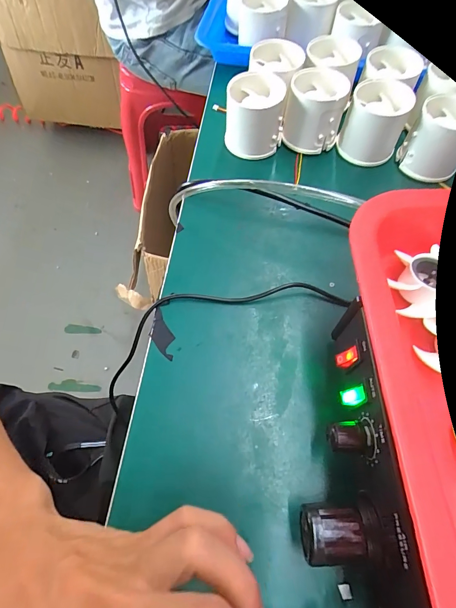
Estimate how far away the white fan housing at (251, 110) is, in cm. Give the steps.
Edges: (255, 71), (255, 160)
True size ≈ 8.5 cm
Size in the image = 160 − 71 = 89 px
Focal length ≈ 350 px
Depth = focal length × true size ÷ size in the image = 350 × 8.5 ÷ 89 = 33.4 cm
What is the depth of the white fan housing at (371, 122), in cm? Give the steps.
Edges: (391, 79), (357, 165)
True size ≈ 8.7 cm
Size in the image = √((391 − 357)² + (165 − 79)²) = 92 px
Depth = focal length × true size ÷ size in the image = 350 × 8.7 ÷ 92 = 33.1 cm
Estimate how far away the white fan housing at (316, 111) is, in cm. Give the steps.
Edges: (325, 68), (302, 154)
True size ≈ 8.5 cm
Size in the image = √((325 − 302)² + (154 − 68)²) = 89 px
Depth = focal length × true size ÷ size in the image = 350 × 8.5 ÷ 89 = 33.4 cm
